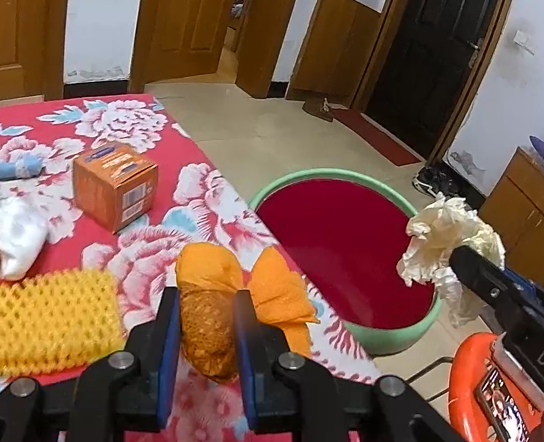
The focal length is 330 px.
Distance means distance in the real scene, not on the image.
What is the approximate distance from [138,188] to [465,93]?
2.359m

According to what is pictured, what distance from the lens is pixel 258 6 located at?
1.846 m

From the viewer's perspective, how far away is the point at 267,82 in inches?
81.38

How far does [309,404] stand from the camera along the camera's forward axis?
65mm

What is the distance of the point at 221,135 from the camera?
60.76 inches

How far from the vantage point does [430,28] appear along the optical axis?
6.606ft

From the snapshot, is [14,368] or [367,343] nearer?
[14,368]

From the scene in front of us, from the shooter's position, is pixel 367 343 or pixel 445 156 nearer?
pixel 367 343

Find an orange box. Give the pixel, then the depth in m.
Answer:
(116,187), 0.192 m

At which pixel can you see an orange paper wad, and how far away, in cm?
[215, 304], 11.7 cm

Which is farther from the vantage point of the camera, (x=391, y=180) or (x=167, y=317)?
(x=391, y=180)

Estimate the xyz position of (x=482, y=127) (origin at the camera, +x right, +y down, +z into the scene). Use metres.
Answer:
(1.467, -0.605, 1.840)

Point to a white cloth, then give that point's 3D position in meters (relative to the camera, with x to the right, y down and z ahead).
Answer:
(12,229), at (-0.151, 0.006, 0.149)

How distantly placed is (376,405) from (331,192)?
374mm

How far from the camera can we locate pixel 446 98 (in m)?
2.086

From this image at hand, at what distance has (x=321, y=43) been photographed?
204.4 centimetres

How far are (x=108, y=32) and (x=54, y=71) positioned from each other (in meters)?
0.320

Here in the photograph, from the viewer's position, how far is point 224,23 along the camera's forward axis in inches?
79.18

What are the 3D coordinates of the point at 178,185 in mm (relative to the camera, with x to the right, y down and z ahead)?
(-83, -32, 283)

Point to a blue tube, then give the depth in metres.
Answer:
[6,168], 0.205 metres

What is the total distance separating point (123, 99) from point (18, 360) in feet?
1.195
